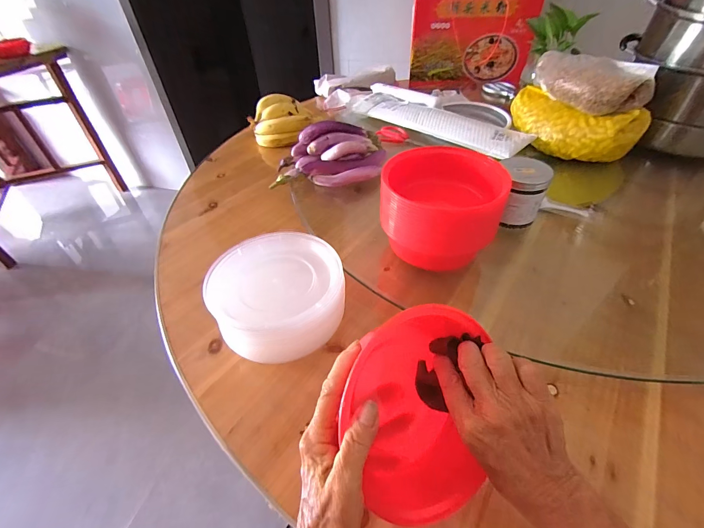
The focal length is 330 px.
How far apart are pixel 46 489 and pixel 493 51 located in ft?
6.474

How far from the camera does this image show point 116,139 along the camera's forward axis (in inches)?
91.20

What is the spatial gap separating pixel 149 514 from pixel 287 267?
3.283 feet

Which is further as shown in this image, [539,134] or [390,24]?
[390,24]

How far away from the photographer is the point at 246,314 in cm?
41.2

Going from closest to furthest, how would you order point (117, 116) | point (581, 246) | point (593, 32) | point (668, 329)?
point (668, 329), point (581, 246), point (593, 32), point (117, 116)

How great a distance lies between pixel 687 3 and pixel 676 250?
1.577 feet

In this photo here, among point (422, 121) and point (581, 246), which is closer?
point (581, 246)

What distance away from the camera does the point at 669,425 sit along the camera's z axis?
0.358 meters

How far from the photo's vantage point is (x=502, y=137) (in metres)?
0.715

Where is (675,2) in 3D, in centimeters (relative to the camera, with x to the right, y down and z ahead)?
(62.2, -50.4, 63.6)

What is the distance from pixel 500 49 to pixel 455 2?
0.676ft

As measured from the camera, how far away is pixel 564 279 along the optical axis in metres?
0.511

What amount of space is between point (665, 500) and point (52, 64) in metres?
2.897

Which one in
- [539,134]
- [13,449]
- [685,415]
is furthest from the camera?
[13,449]

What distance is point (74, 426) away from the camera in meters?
1.174

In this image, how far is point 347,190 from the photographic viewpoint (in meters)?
0.730

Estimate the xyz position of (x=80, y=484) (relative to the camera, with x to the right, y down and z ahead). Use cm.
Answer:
(-83.6, 67.9, 101.9)

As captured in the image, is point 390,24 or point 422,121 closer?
point 422,121

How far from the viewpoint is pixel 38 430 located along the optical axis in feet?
3.832

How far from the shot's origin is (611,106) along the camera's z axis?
61.6 centimetres

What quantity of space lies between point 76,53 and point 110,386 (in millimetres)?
1909

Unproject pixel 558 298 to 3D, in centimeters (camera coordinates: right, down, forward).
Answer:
(30.4, 5.1, 48.7)
